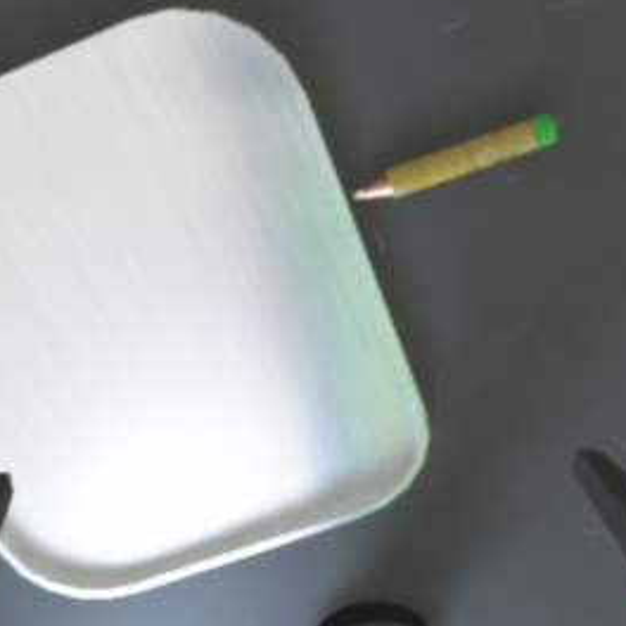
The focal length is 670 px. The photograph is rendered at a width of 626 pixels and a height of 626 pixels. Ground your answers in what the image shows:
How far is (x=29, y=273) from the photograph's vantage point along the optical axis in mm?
351

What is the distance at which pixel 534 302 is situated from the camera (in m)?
0.396

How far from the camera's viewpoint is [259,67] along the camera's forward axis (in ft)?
1.025

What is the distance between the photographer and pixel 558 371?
42.0 centimetres

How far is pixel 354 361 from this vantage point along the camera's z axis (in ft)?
1.309

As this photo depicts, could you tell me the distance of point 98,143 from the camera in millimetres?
321

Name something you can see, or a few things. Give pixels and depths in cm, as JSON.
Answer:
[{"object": "tray", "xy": [119, 304], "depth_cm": 36.5}, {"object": "marker", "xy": [463, 157], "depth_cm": 33.4}]
